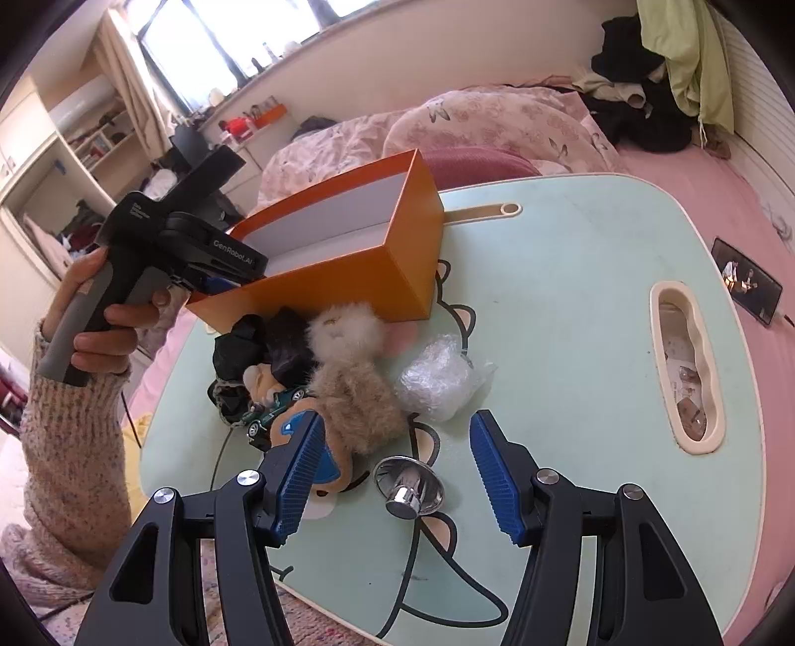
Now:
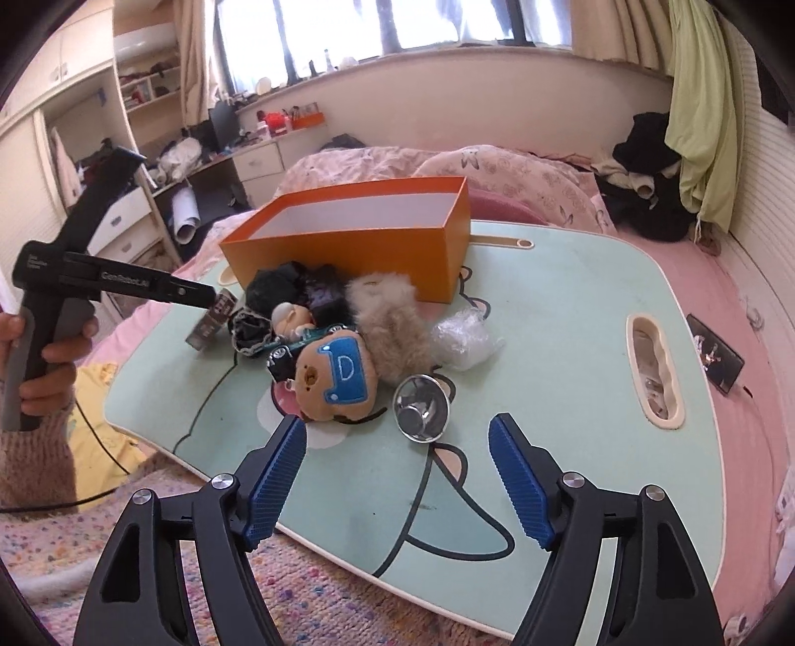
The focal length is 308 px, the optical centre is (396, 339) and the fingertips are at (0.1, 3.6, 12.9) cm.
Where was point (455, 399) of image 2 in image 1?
[440, 453]
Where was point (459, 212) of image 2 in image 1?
[419, 193]
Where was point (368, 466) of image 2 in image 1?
[358, 537]
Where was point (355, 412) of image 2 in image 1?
[333, 488]
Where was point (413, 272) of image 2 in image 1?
[372, 296]
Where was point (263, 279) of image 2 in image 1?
[221, 347]
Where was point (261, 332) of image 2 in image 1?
[243, 400]
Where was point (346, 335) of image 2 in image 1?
[305, 408]
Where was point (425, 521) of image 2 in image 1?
[417, 590]
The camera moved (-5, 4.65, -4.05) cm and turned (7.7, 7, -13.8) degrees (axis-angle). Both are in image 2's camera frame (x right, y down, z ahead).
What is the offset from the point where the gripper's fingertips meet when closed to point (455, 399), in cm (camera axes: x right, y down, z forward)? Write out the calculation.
Same point in image 1: (440, 453)
Lens distortion: small
Corrected for the turn = (440, 453) rotated by (-7.7, -7, 13.8) degrees = (369, 505)
Disparity in y = 505 − 399 = 106 px
Pixels from centre = 505 − 339 = 166 px
Depth = (focal length × move down − pixels from centre × move ahead) / disparity = (308 × 4.65 − 166 × (-4.05)) / 106 = (1432.2 − (-672.3)) / 106 = 2104.5 / 106 = 19.9 cm
Right of the camera ≈ 3.9 cm
Down from the camera ≈ 4.0 cm
From the fingertips = (right, down, depth) − fingertips = (3.9, 4.0, 19.9) − (0.1, 3.6, 12.9) = (3.8, 0.4, 7.0) cm
Between the fingers? no
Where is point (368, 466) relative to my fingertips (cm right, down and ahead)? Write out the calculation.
Same point in image 1: (358, 537)
Lens distortion: too large to triangulate
Depth ≈ 16.7 cm
Right of the camera ≈ -1.6 cm
Down from the camera ≈ 7.4 cm
From the fingertips = (right, down, depth) − fingertips = (-1.6, 7.4, 16.7) − (0.1, 3.6, 12.9) = (-1.7, 3.8, 3.8) cm
Between the fingers? no
